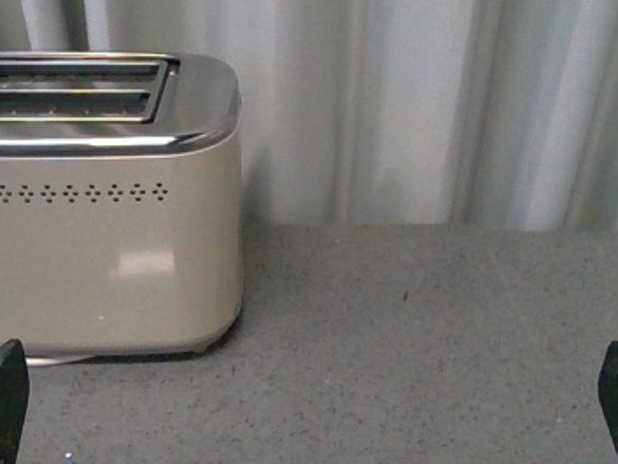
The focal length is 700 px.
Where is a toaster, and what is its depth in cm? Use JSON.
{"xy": [53, 193], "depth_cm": 42.3}
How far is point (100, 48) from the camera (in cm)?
59.4
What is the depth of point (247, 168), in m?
0.653
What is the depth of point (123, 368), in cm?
49.9
